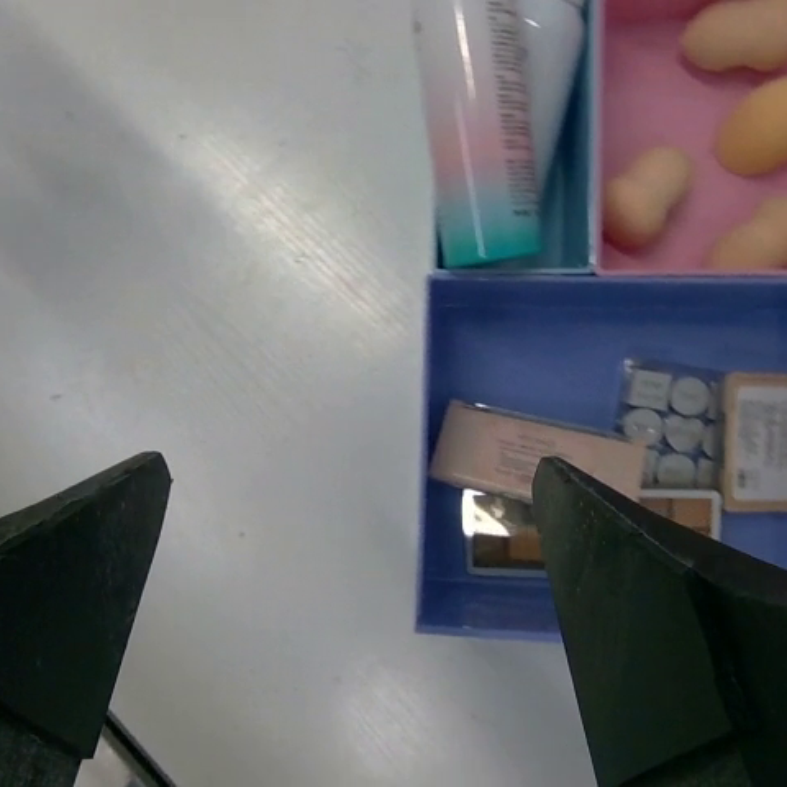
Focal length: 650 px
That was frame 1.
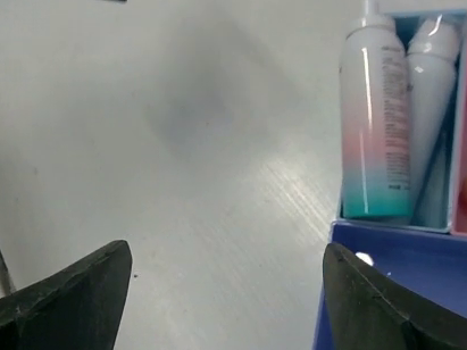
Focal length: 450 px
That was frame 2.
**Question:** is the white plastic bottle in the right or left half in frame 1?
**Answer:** Right.

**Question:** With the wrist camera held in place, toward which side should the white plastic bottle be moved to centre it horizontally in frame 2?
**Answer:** Left.

